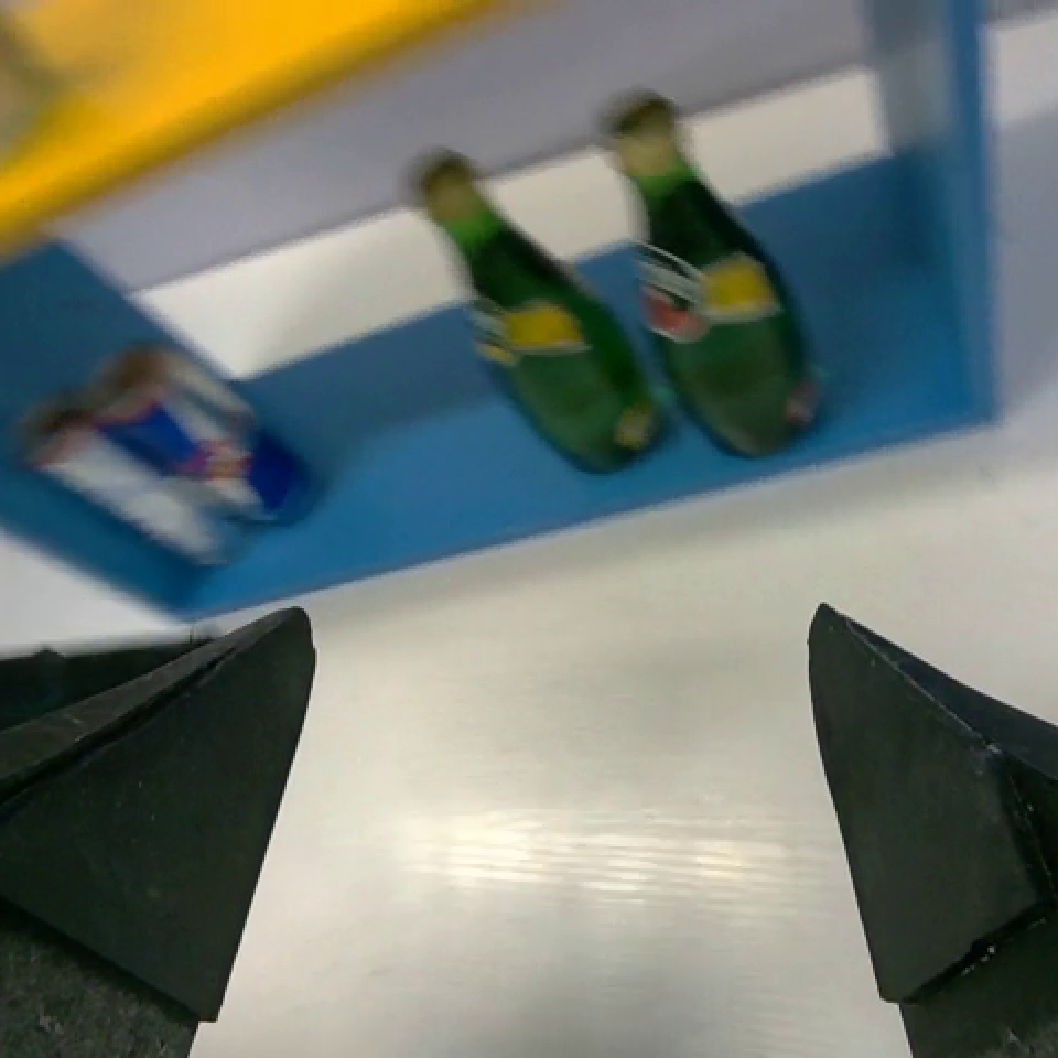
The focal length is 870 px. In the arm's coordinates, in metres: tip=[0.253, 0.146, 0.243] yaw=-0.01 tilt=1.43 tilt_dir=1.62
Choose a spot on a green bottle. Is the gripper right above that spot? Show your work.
Green bottle: at (556, 351)
Where the gripper would land: (838, 868)
Gap right in the picture ≈ -0.076 m
Gap up in the picture ≈ 0.211 m
Picture right, in the arm's axes = (cos(yaw), sin(yaw)) = (cos(-0.01), sin(-0.01)) = (1.000, -0.010)
Picture up, in the arm's axes = (-sin(yaw), cos(yaw)) = (0.010, 1.000)
Move = gap right × picture right + gap up × picture up = -0.076 × (1.000, -0.010) + 0.211 × (0.010, 1.000) = (-0.074, 0.212) m
New position = tip + move = (0.253, 0.146) + (-0.074, 0.212) = (0.179, 0.358) m
Distance to move = √((-0.074)² + 0.212²) = 0.225 m
Lined up (within 0.02 m)? 0.225 ≥ 0.02, so no
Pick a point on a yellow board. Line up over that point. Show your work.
Yellow board: at (164, 76)
Where the gripper would land: (838, 868)
Gap right in the picture ≈ -0.142 m
Gap up in the picture ≈ 0.221 m
Picture right, in the arm's axes = (cos(yaw), sin(yaw)) = (cos(-0.01), sin(-0.01)) = (1.000, -0.010)
Picture up, in the arm's axes = (-sin(yaw), cos(yaw)) = (0.010, 1.000)
Move = gap right × picture right + gap up × picture up = -0.142 × (1.000, -0.010) + 0.221 × (0.010, 1.000) = (-0.140, 0.222) m
New position = tip + move = (0.253, 0.146) + (-0.140, 0.222) = (0.113, 0.368) m
Distance to move = √((-0.140)² + 0.222²) = 0.262 m
Lined up already (within 0.02 m)? 0.262 ≥ 0.02, so no
